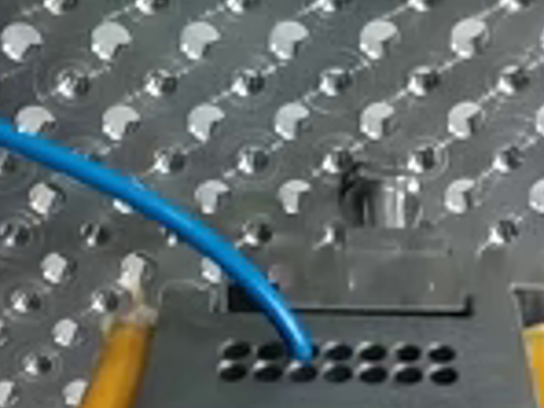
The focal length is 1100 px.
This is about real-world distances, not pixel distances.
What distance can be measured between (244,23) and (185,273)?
0.069 meters

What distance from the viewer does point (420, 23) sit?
24.2cm

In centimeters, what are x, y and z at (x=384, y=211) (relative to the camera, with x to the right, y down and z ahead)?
(2.6, 0.2, 25.5)

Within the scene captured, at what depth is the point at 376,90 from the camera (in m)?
0.251

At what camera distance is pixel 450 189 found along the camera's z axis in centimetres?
26.3

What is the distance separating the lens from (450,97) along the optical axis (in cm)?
25.0

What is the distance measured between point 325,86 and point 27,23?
68mm

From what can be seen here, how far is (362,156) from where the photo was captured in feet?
0.852

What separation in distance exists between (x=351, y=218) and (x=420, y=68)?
0.132 feet

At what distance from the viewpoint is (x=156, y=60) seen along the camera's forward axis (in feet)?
0.823

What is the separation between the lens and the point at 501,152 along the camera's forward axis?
25.9 cm

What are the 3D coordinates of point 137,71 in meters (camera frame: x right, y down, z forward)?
(-0.030, -0.030, 0.253)

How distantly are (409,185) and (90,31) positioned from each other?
0.081 m

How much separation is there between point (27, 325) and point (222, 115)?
8.0cm

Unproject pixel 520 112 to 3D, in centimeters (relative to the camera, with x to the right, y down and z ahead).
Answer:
(5.7, -2.1, 25.1)

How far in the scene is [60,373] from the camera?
11.70 inches

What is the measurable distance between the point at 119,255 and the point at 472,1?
107mm

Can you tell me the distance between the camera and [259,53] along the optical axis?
0.248 meters
